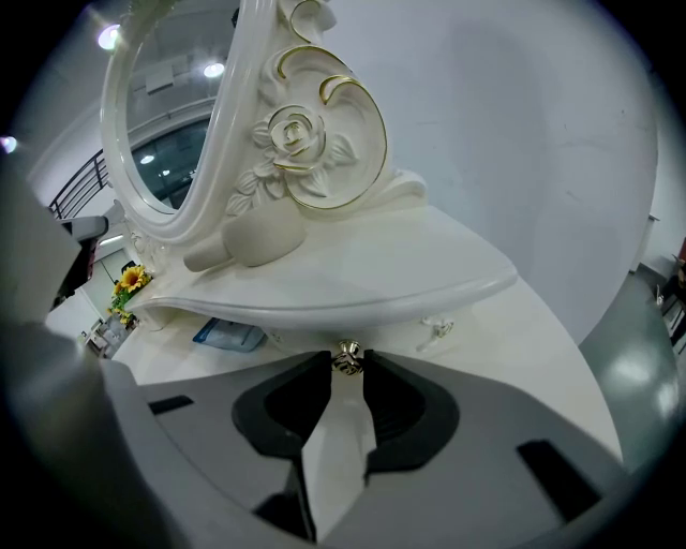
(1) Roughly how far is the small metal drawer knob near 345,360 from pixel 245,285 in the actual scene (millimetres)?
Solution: The distance from the small metal drawer knob near 345,360 to pixel 245,285 is 86 mm.
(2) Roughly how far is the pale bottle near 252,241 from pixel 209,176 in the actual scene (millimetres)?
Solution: The distance from the pale bottle near 252,241 to pixel 209,176 is 143 mm.
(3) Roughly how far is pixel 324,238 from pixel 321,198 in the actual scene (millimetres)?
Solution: The distance from pixel 324,238 to pixel 321,198 is 58 mm.
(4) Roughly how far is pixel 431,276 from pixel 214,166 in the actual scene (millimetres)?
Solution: The distance from pixel 431,276 to pixel 214,166 is 247 mm.
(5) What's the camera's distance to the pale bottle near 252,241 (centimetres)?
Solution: The pale bottle near 252,241 appears at a camera distance of 11.3 cm.
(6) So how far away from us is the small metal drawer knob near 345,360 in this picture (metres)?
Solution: Relative to the camera, the small metal drawer knob near 345,360 sits at a depth of 0.099 m.
